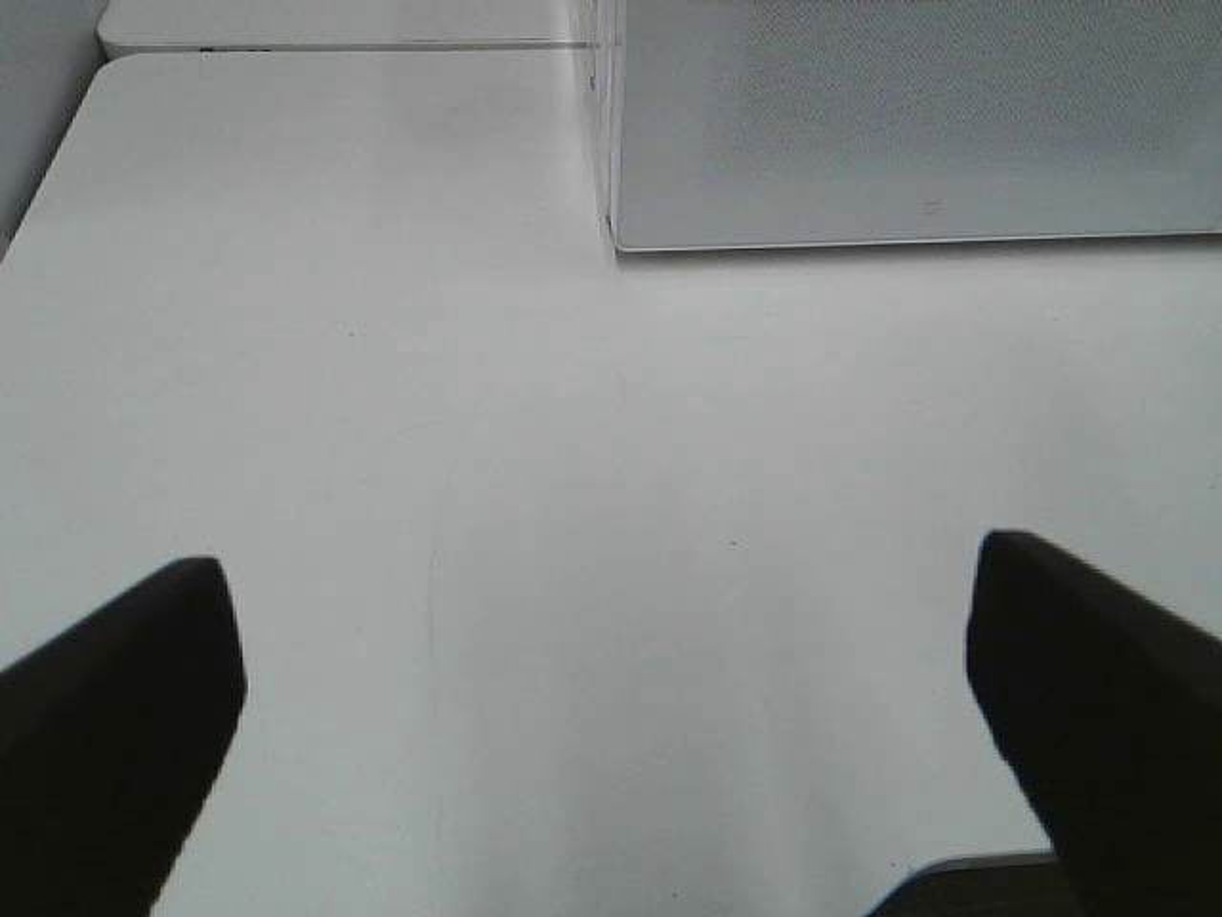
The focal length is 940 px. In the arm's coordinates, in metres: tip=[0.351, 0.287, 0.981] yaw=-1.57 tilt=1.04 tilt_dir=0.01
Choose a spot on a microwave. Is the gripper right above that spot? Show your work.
Microwave: at (760, 123)
Going straight down, the gripper lands: below the image
Gap right in the image ≈ 0.079 m
Gap up in the image ≈ 0.370 m
Image right, in the arm's axes = (cos(yaw), sin(yaw)) = (cos(-1.57), sin(-1.57)) = (0.001, -1.000)
Image up, in the arm's axes = (-sin(yaw), cos(yaw)) = (1.000, 0.001)
Move = gap right × image right + gap up × image up = 0.079 × (0.001, -1.000) + 0.370 × (1.000, 0.001) = (0.370, -0.079) m
Goal = tip + move = (0.351, 0.287) + (0.370, -0.079) = (0.721, 0.208) m
Distance to move = √(0.370² + (-0.079)²) = 0.378 m
Lined up (within 0.02 m)? 0.378 ≥ 0.02, so no
